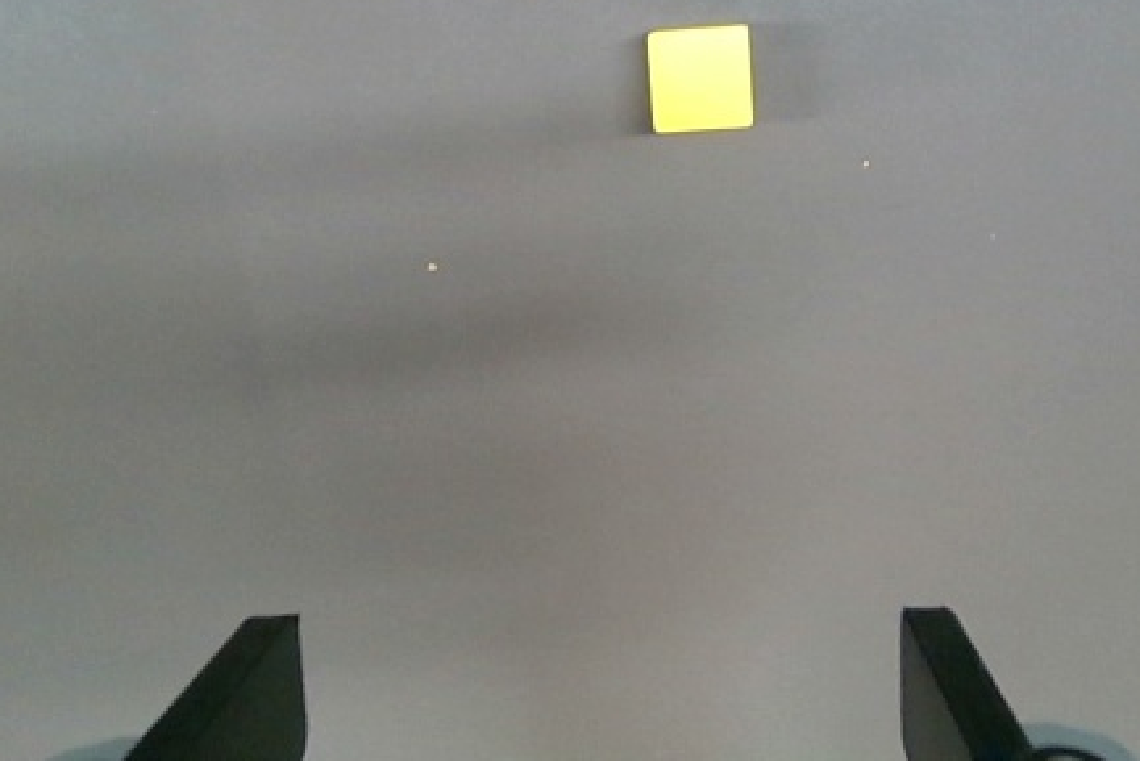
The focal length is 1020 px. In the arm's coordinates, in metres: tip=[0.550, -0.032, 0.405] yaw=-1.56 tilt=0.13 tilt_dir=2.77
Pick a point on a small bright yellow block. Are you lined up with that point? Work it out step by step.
Small bright yellow block: at (696, 64)
Going straight down, the gripper lands at: (678, 191)
Offset right in the image ≈ 0.011 m
Offset up in the image ≈ 0.071 m
Image right, in the arm's axes = (cos(yaw), sin(yaw)) = (cos(-1.56), sin(-1.56)) = (0.011, -1.000)
Image up, in the arm's axes = (-sin(yaw), cos(yaw)) = (1.000, 0.011)
Move = offset right × image right + offset up × image up = 0.011 × (0.011, -1.000) + 0.071 × (1.000, 0.011) = (0.071, -0.010) m
New position = tip + move = (0.550, -0.032) + (0.071, -0.010) = (0.621, -0.042) m
Length of the move = √(0.071² + (-0.010)²) = 0.072 m
Lined up (within 0.02 m)? 0.072 ≥ 0.02, so no
